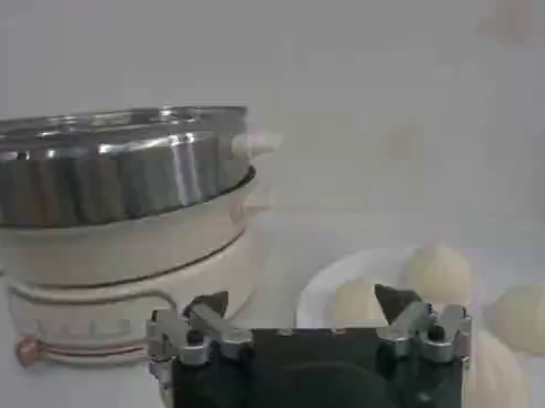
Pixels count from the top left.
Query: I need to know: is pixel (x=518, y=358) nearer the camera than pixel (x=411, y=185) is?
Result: yes
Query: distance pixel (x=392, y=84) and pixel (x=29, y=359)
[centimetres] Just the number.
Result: 65.0
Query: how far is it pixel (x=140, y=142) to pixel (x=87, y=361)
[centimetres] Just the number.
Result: 22.3
